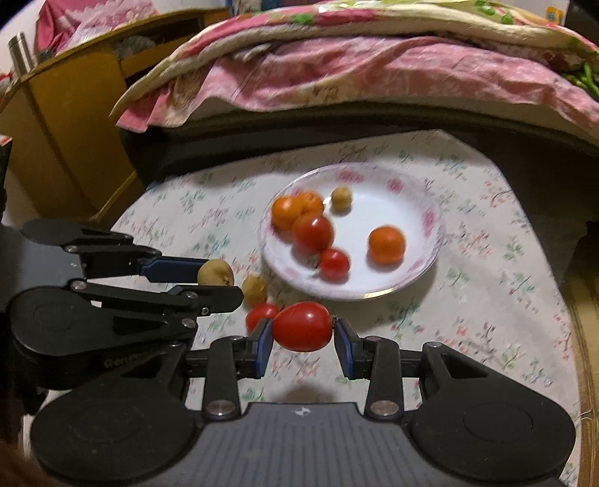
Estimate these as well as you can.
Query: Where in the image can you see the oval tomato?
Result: [301, 326]
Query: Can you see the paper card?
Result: No
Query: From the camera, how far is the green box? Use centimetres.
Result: I can't see the green box here.
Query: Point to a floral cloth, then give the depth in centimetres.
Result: [487, 300], 22.0 cm
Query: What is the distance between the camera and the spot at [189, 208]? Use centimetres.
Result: Maybe 38.0 cm.
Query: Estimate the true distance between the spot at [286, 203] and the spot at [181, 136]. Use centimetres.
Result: 29.0 cm or so.
